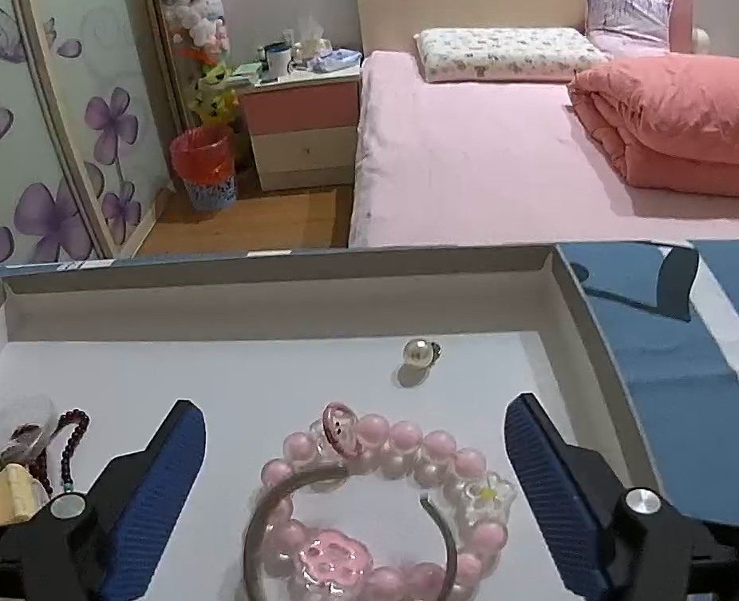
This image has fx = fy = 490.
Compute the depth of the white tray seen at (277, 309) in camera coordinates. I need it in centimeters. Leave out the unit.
24.3
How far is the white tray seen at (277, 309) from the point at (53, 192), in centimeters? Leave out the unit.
138.6
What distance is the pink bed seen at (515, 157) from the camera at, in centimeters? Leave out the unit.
105.5
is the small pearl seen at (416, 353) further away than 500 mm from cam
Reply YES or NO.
NO.
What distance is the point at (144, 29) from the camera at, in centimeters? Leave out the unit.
165.9
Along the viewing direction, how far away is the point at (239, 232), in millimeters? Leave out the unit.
1723
